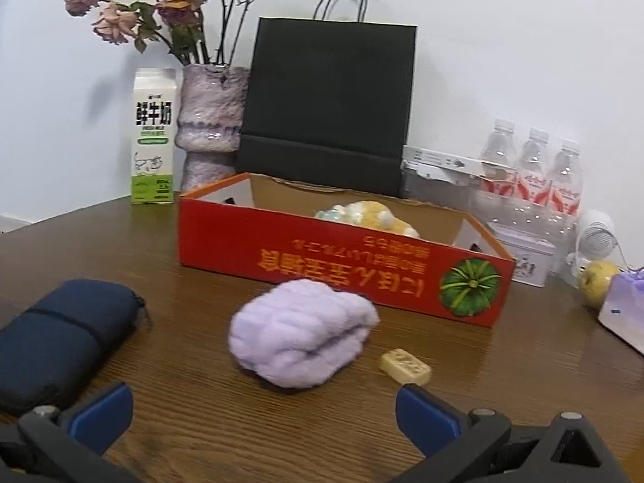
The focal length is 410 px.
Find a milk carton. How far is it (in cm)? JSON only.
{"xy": [153, 138], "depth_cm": 61.1}
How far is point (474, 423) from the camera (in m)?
0.09
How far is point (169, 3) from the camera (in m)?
0.46
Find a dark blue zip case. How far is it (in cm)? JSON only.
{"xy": [53, 339], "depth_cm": 21.8}
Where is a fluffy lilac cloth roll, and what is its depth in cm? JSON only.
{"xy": [300, 334], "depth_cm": 22.0}
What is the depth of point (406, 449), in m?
0.20
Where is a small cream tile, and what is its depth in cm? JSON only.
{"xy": [405, 366], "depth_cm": 25.6}
